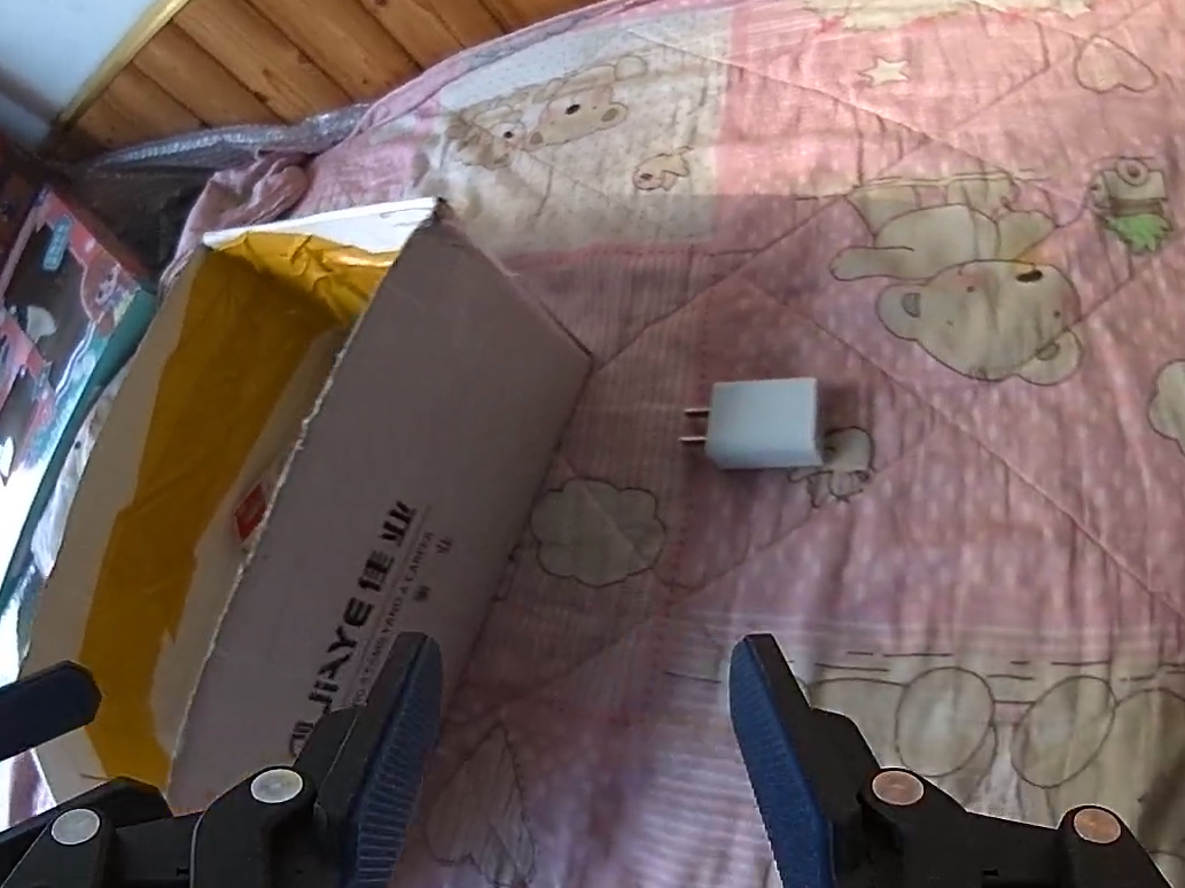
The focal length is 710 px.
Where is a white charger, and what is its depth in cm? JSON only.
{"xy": [762, 425], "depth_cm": 25.4}
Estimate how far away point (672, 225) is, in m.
0.340
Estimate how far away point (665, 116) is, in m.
0.379
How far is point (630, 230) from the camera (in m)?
0.353
